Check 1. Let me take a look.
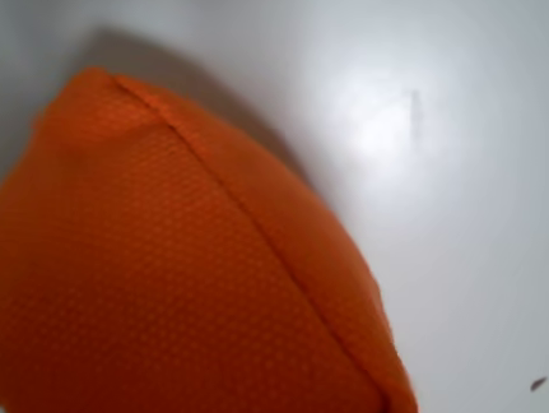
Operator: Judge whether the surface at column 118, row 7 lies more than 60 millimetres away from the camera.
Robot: yes
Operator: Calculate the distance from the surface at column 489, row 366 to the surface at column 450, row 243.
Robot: 47 millimetres
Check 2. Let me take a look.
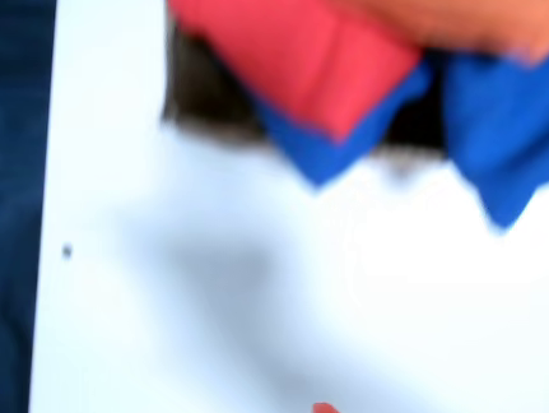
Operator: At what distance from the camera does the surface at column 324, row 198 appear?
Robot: 240 millimetres
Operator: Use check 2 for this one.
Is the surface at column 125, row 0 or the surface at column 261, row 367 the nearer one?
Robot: the surface at column 125, row 0
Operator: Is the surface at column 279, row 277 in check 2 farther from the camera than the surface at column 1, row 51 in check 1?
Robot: yes
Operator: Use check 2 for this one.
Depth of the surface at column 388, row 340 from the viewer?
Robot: 251 millimetres
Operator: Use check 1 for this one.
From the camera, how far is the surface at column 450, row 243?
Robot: 107 millimetres
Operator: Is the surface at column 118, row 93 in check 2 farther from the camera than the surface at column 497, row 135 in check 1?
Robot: yes
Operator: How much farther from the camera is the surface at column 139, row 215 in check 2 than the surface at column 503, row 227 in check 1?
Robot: 161 millimetres
